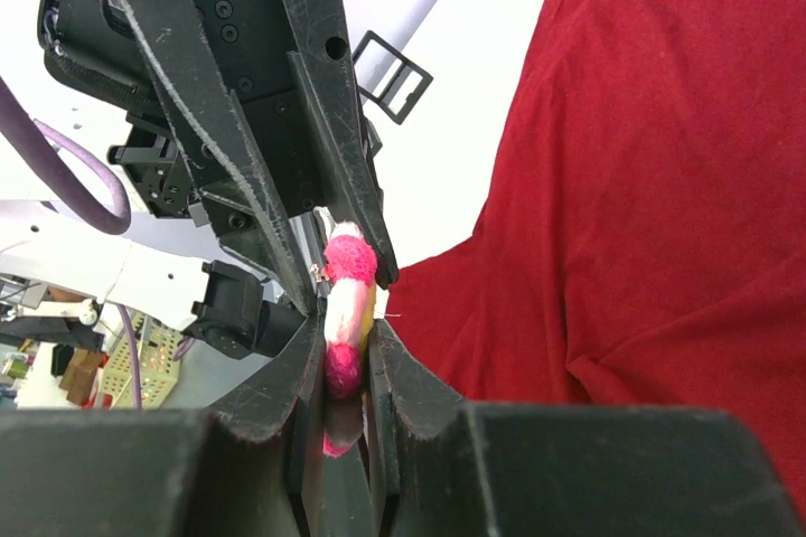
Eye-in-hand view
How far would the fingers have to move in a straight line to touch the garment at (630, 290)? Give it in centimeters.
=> 22.1 centimeters
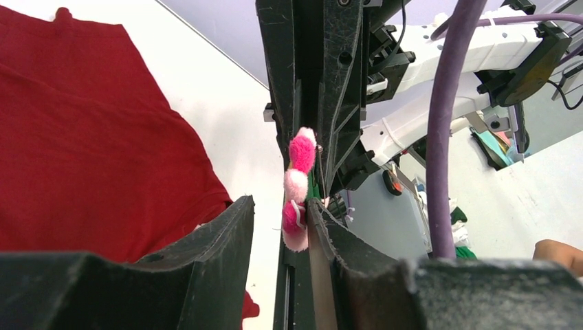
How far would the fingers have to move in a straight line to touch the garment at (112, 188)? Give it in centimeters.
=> 26.0 centimeters
